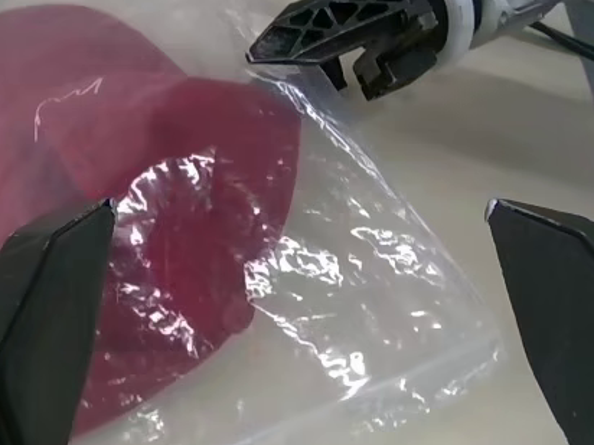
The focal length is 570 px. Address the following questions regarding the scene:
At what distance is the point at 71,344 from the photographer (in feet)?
0.26

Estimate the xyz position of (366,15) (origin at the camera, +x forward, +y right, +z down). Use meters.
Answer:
(0.259, 0.032, -0.096)

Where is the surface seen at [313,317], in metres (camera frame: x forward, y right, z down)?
(0.257, 0.007, 0.042)

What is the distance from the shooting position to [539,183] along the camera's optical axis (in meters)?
0.31

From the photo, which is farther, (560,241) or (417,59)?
(417,59)

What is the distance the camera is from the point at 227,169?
0.784ft

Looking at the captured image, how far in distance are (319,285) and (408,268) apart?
4.4 centimetres

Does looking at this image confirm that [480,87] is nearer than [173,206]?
No

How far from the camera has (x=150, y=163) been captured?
0.726 feet

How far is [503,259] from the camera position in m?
0.10

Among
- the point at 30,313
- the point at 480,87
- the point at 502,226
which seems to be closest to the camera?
the point at 30,313

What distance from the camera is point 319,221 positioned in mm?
277

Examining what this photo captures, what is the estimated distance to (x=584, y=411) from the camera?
7.7 centimetres

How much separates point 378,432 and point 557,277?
0.18m

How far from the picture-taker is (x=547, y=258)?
0.283 ft

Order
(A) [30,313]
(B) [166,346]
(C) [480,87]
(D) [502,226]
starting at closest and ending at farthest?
1. (A) [30,313]
2. (D) [502,226]
3. (B) [166,346]
4. (C) [480,87]

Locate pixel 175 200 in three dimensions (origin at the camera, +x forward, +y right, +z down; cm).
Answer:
(22.5, -4.9, -0.9)

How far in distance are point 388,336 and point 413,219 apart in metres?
0.06

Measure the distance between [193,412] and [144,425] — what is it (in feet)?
0.07

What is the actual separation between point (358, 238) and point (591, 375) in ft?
0.67

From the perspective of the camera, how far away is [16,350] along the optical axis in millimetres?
62

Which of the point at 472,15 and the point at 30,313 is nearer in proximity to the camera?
the point at 30,313

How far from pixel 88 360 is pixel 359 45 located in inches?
8.59
